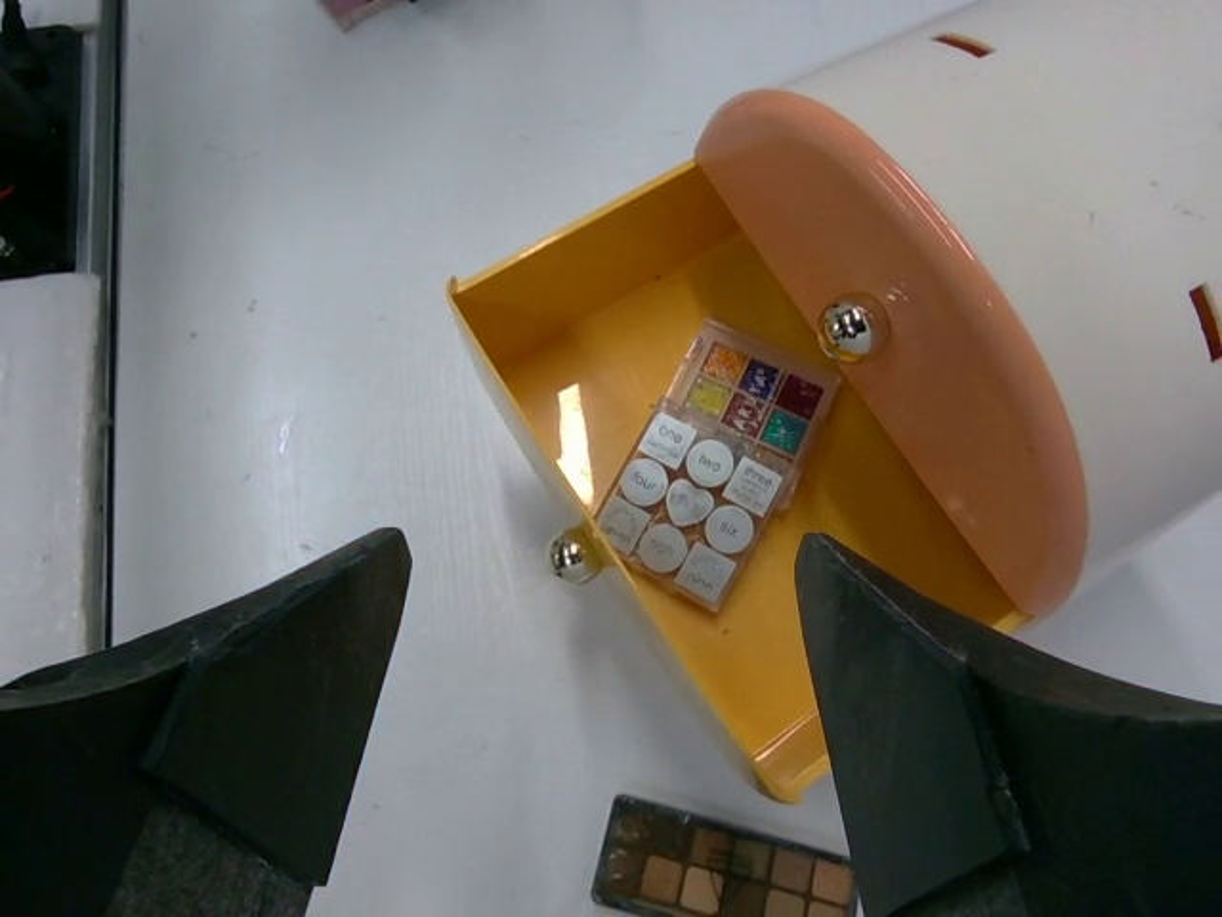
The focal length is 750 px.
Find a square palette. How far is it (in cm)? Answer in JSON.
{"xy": [716, 461], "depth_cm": 31.6}
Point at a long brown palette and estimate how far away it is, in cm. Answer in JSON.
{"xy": [726, 881], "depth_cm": 37.2}
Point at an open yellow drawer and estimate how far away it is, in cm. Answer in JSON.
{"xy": [556, 325], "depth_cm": 35.2}
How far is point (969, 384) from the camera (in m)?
0.216
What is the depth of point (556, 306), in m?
0.337
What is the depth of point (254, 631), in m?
0.092
